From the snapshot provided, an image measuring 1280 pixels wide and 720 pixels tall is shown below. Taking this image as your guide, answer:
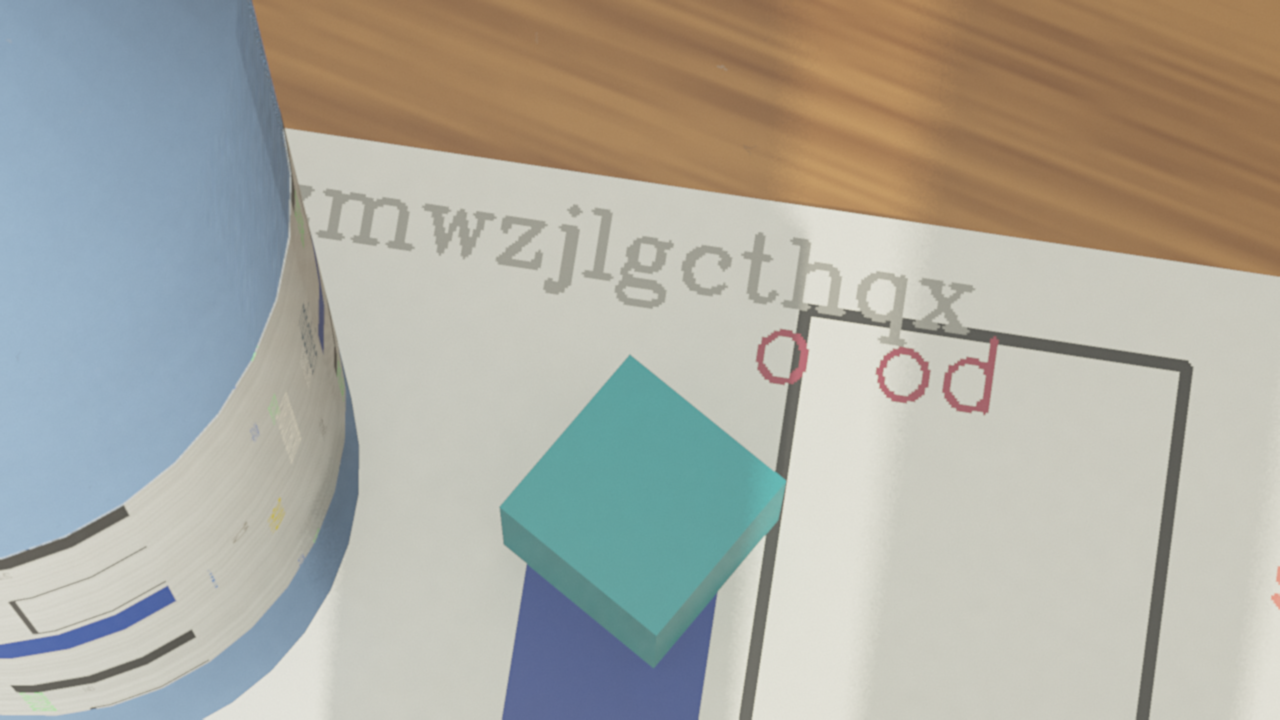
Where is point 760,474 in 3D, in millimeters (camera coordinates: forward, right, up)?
(629, 18, -17)

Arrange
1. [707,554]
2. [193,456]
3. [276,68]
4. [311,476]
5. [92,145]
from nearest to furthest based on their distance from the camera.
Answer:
[92,145], [193,456], [311,476], [707,554], [276,68]

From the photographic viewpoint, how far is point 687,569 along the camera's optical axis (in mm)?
626

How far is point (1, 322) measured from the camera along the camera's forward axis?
1.376 feet

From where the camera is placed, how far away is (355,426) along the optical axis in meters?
0.654

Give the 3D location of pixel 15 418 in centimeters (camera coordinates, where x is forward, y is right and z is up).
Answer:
(44.2, -6.4, -0.6)

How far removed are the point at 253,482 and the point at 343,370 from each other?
0.088 m

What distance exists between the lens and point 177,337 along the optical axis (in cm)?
46.1

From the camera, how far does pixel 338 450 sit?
0.613 metres

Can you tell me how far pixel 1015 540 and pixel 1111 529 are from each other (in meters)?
0.015

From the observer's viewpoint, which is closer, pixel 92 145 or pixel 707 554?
pixel 92 145

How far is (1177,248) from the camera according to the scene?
0.669 metres

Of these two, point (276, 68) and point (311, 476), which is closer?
point (311, 476)

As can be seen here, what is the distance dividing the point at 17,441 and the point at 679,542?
0.627 ft

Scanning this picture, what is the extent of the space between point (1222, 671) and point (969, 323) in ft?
0.217

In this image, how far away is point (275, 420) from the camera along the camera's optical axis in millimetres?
538

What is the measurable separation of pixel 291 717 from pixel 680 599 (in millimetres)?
67

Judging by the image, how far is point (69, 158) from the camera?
41.3 cm

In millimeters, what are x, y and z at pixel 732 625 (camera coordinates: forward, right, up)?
(654, 14, -41)

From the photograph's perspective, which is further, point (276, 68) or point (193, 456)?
point (276, 68)

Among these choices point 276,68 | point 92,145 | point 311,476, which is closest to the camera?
point 92,145

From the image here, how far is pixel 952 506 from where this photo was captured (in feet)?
2.162

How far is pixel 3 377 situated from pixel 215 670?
0.199m
